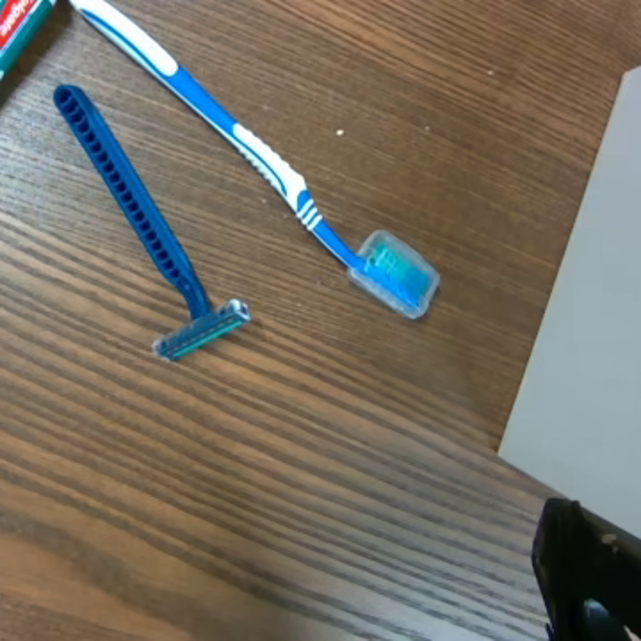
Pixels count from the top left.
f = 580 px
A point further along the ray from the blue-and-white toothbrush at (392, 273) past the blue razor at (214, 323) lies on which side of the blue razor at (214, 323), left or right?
Left

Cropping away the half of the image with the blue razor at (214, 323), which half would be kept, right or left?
Right

